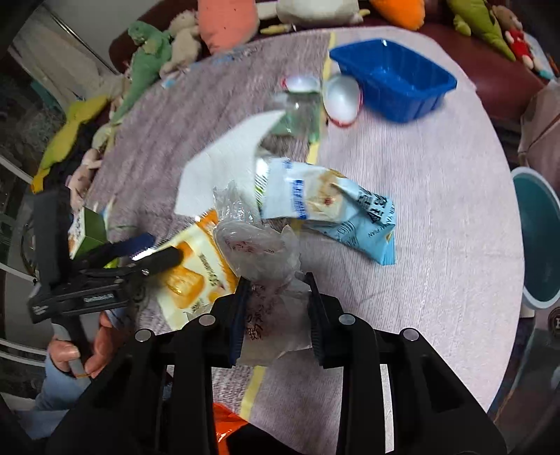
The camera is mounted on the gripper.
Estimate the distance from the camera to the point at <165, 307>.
17.9 cm
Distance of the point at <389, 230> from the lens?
13.7 cm
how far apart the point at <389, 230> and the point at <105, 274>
21.5 cm
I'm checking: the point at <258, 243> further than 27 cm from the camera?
no
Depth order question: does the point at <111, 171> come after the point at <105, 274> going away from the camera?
yes
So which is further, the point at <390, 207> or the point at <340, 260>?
the point at <340, 260>
